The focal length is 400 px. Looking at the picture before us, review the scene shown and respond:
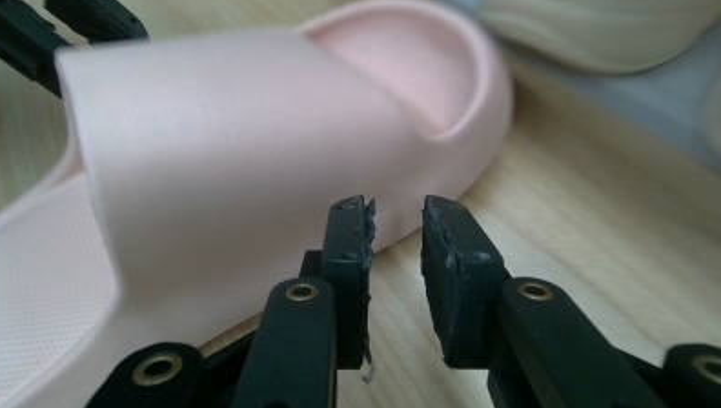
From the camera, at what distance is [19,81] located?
0.251 m

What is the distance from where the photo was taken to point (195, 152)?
9.6 centimetres

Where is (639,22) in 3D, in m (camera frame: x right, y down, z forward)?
(0.091, -0.059, 0.129)

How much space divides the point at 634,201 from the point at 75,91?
0.183m

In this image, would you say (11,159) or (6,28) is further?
(11,159)

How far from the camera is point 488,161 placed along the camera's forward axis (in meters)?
0.155

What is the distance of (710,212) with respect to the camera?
0.430ft

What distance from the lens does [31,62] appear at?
14.8 centimetres

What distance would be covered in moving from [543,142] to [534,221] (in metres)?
0.035

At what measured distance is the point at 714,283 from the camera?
4.75 inches

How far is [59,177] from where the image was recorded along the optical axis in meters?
0.197

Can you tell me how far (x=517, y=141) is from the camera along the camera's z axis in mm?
159

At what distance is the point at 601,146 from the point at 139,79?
0.538 ft

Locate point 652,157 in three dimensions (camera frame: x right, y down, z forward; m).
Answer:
(0.108, -0.017, 0.145)

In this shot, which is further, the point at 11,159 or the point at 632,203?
the point at 11,159

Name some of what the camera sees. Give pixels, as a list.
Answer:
- slipper (250, 128)

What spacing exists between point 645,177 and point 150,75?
17.2 cm

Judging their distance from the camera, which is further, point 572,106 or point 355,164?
point 572,106
